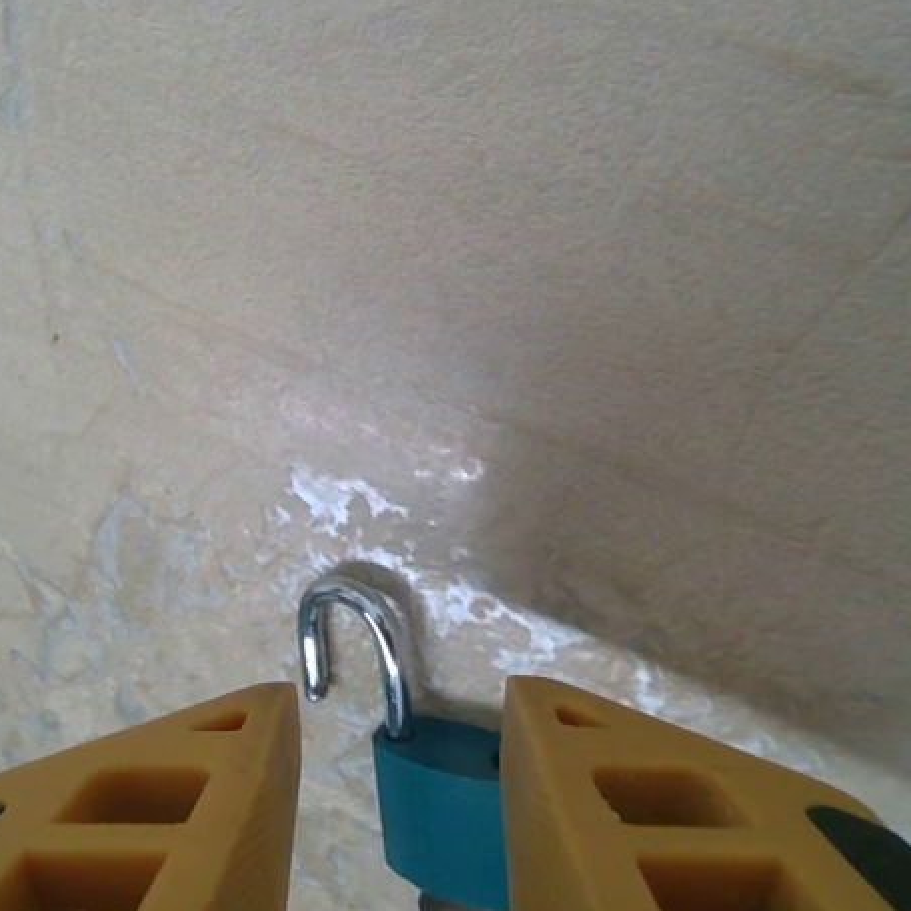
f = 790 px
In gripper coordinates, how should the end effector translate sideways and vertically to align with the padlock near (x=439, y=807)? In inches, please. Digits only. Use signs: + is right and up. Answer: [0.2, -1.1]
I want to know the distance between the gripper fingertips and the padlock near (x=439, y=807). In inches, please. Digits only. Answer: 1.3
